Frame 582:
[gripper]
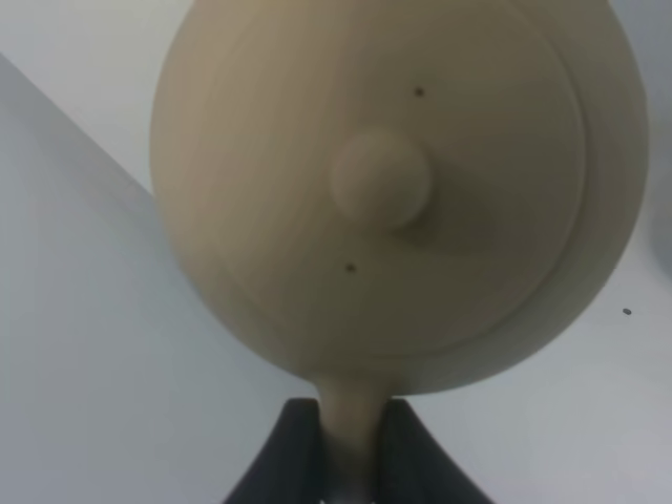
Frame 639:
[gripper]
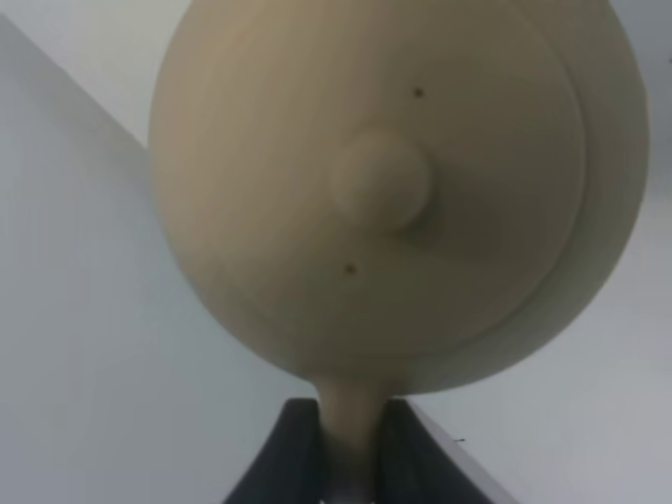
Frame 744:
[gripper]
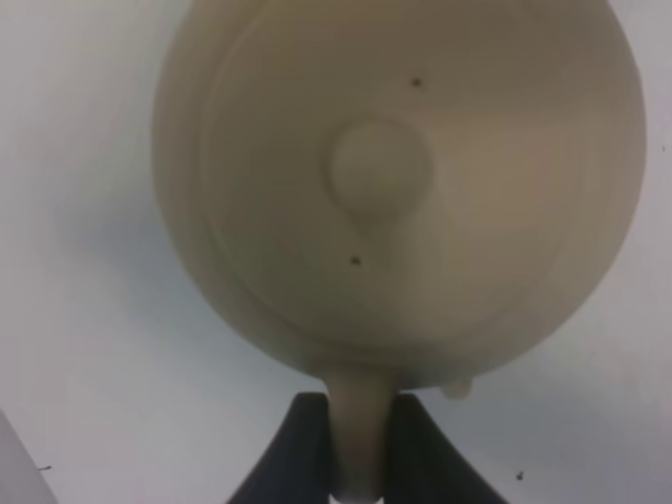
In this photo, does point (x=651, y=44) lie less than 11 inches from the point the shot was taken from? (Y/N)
Y
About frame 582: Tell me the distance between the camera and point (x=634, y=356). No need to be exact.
around 10 inches
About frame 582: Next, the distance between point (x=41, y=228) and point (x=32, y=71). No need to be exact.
around 3 inches
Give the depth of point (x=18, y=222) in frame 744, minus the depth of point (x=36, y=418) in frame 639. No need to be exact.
-2 inches
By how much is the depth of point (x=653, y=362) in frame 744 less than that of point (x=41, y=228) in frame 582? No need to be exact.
4 inches
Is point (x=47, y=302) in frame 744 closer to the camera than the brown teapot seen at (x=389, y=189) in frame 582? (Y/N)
N
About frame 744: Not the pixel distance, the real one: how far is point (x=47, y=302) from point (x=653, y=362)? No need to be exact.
around 11 inches
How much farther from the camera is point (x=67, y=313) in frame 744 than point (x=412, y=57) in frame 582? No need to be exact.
9 inches
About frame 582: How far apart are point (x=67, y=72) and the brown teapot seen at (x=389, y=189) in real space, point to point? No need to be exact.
around 11 inches
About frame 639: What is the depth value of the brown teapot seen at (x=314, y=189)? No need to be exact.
around 3 inches
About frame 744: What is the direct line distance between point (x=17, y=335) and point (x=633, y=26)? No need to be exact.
around 12 inches
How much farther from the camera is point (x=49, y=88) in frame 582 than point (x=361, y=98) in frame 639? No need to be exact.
10 inches
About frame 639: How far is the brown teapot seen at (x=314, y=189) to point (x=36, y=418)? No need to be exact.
around 13 inches
